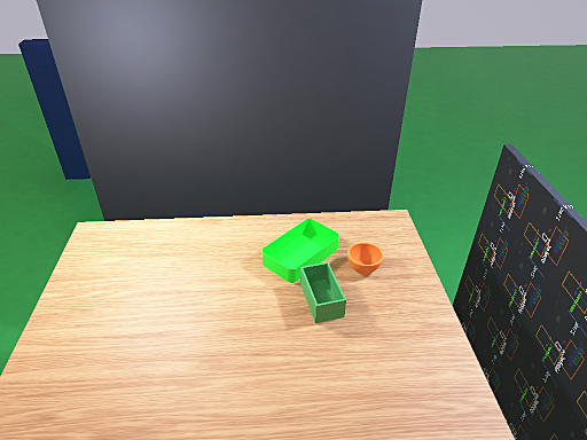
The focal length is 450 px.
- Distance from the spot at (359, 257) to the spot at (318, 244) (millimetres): 112
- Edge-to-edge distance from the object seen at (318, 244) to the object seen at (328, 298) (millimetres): 12
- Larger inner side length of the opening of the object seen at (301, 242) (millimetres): 173
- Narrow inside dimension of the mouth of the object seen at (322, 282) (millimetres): 56
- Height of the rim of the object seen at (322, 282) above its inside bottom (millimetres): 49
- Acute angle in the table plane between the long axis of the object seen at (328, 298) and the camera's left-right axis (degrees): 75
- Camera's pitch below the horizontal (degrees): 37
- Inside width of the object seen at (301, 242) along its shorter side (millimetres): 101
